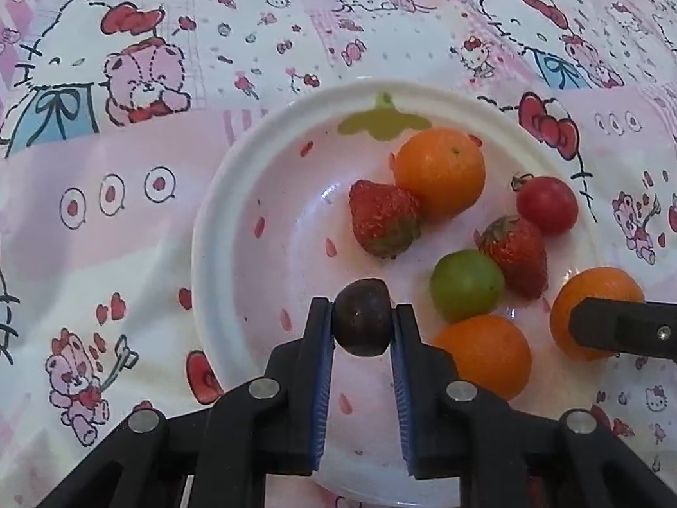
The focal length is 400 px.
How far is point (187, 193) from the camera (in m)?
0.157
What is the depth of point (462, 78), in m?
0.224
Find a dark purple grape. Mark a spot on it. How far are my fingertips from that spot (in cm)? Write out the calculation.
Where the fingertips would meet: at (358, 317), depth: about 13.1 cm
Dark purple grape: at (363, 324), depth: about 10.9 cm
Ahead = object depth - fingertip depth = 10.9 - 13.1 = -2.2 cm
Right of the fingertips: about 0.1 cm
Down from the fingertips: about -0.4 cm
Distance = sqrt(ahead^2 + right^2 + down^2) = sqrt((-2.2)^2 + 0.1^2 + (-0.4)^2) = 2.2 cm
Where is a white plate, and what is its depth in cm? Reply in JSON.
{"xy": [228, 213], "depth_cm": 15.2}
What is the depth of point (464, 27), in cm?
24.9
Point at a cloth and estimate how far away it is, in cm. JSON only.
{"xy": [100, 122], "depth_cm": 15.2}
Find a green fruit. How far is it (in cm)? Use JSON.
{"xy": [465, 284], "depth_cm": 15.9}
